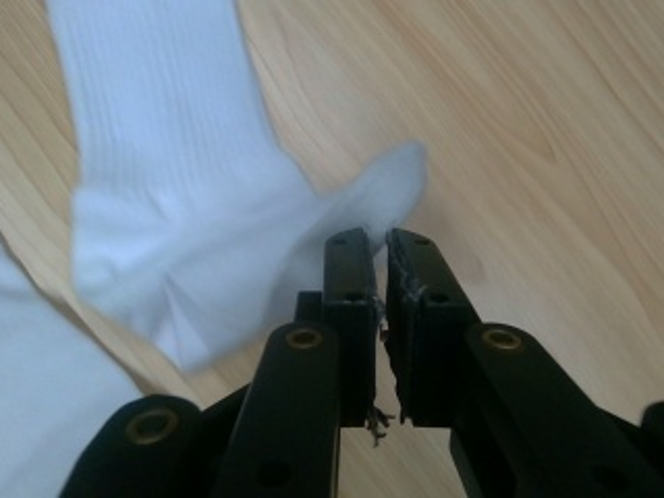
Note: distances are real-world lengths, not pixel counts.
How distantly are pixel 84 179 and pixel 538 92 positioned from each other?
196 millimetres

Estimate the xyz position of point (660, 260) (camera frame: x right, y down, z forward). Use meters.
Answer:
(0.147, 0.005, 0.200)

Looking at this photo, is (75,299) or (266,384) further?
(75,299)

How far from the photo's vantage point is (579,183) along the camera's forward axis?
20.0 centimetres

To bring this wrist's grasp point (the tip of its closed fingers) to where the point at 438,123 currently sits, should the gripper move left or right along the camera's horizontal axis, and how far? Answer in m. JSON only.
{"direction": "right", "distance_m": 0.037}

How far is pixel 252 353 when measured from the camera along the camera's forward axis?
166 mm

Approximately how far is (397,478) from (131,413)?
0.436ft

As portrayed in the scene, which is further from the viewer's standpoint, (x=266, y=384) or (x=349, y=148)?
(x=349, y=148)

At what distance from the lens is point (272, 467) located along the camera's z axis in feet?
0.164

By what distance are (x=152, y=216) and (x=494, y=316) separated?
0.140 metres

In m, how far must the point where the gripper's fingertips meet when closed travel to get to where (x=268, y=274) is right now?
0.067

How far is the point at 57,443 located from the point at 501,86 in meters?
0.223

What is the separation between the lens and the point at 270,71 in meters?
0.186

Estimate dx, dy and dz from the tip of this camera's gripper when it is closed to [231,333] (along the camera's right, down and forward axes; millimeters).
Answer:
(-46, 24, 53)

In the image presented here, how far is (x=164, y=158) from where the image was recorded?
0.173m

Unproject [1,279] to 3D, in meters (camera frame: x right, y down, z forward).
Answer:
(-0.114, 0.010, 0.154)

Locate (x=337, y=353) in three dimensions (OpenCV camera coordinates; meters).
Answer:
(0.001, 0.016, 0.069)

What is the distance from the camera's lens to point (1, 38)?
0.171 m

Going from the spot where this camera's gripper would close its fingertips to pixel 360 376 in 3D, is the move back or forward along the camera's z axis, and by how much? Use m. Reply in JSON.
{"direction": "back", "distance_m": 0.033}

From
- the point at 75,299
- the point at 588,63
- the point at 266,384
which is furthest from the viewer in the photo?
the point at 588,63

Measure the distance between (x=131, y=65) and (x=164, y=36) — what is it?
0.018m

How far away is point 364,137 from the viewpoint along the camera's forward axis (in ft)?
0.613

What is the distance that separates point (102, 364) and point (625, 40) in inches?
10.68

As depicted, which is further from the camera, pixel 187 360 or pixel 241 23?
pixel 241 23

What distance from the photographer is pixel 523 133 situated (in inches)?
7.87

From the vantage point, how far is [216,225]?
0.171 m

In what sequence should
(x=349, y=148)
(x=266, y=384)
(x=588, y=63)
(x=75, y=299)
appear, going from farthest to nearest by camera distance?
1. (x=588, y=63)
2. (x=349, y=148)
3. (x=75, y=299)
4. (x=266, y=384)
